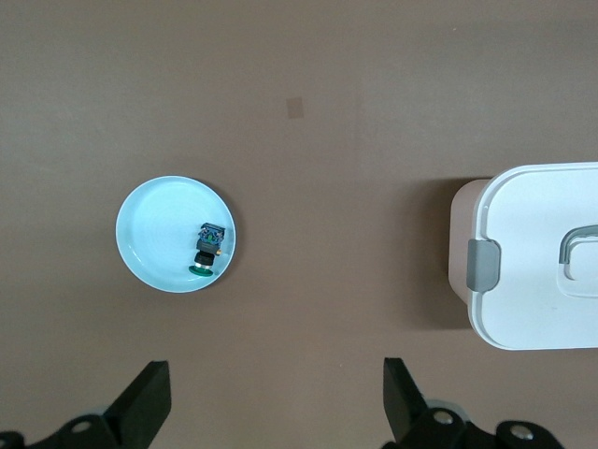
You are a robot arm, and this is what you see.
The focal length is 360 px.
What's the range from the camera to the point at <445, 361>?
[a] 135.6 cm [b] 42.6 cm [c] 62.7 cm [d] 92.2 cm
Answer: [c] 62.7 cm
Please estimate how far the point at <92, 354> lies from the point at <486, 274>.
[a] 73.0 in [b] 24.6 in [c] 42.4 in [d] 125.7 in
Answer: [b] 24.6 in
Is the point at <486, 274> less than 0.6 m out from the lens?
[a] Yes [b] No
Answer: [a] Yes
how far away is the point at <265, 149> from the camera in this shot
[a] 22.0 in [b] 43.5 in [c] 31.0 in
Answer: [a] 22.0 in
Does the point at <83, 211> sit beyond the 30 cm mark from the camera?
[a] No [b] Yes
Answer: [b] Yes
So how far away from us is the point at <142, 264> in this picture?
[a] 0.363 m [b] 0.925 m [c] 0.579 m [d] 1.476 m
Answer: [c] 0.579 m
